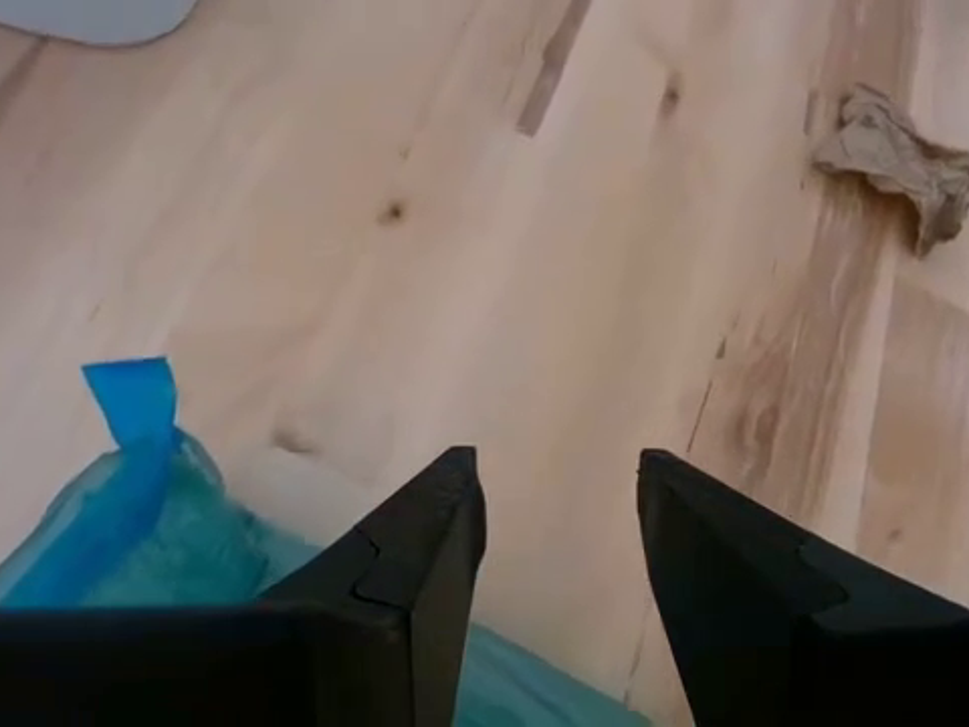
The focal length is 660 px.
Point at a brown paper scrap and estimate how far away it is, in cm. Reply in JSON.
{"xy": [913, 168], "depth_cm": 30.6}
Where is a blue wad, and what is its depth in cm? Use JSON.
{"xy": [142, 542], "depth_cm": 11.2}
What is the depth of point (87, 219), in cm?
21.9
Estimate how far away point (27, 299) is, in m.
0.208
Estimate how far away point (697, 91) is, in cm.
30.1
